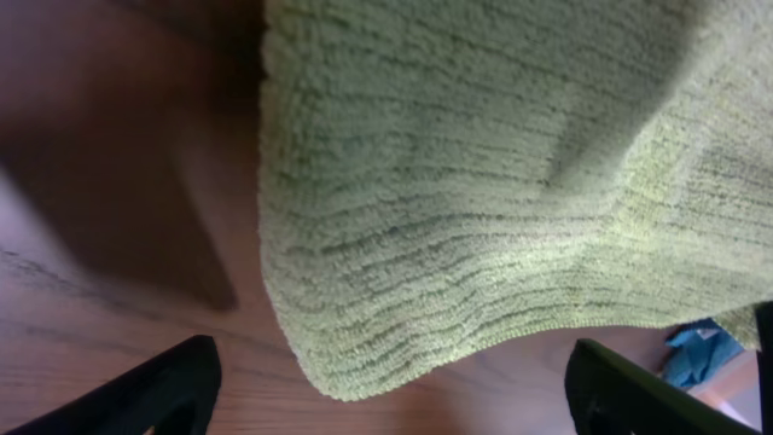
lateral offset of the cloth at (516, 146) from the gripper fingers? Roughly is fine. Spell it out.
three centimetres to the right
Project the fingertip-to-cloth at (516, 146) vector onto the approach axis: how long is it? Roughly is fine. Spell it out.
three centimetres
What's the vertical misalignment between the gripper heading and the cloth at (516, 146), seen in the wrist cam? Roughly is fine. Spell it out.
four centimetres up
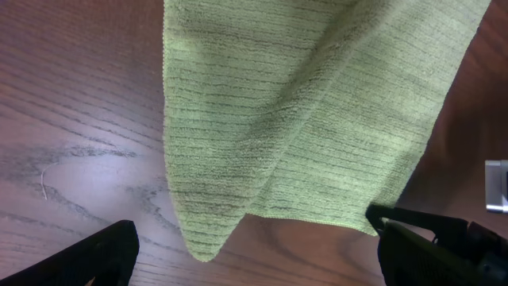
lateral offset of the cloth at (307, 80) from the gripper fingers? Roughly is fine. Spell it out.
four centimetres to the right
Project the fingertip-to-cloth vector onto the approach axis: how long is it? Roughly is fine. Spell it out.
fourteen centimetres
